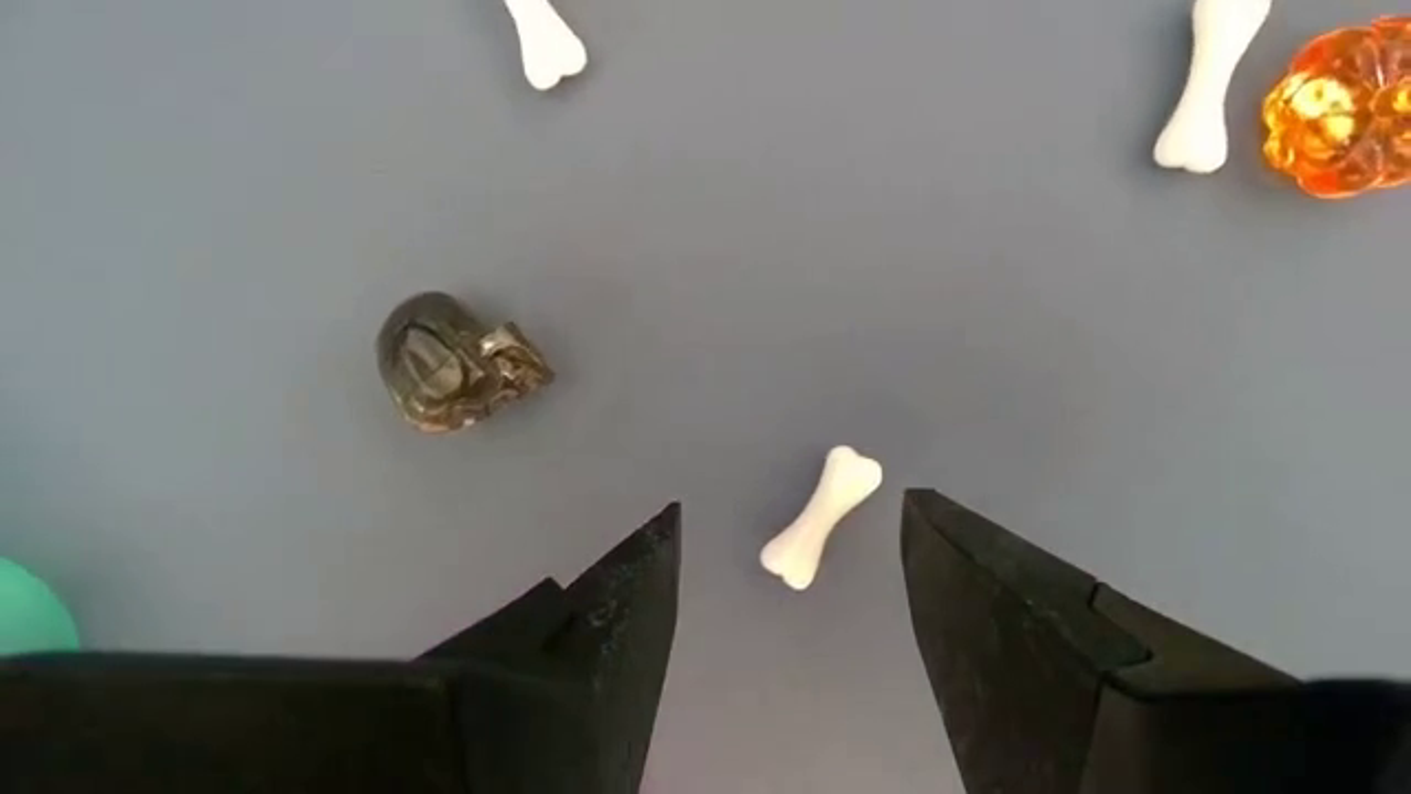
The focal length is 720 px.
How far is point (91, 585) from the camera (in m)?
0.127
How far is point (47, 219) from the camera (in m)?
0.115
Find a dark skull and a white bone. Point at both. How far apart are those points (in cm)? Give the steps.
Dark skull: pixel (459, 362), depth ≈ 10.5 cm
White bone: pixel (821, 519), depth ≈ 11.6 cm
Offset in the image plane ≈ 6.0 cm
Depth offset = 11.6 - 10.5 = 1.1 cm
Distance = sqrt(offset in the image plane^2 + depth offset^2) = sqrt(6.0^2 + 1.1^2) = 6.1 cm
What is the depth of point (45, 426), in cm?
12.1
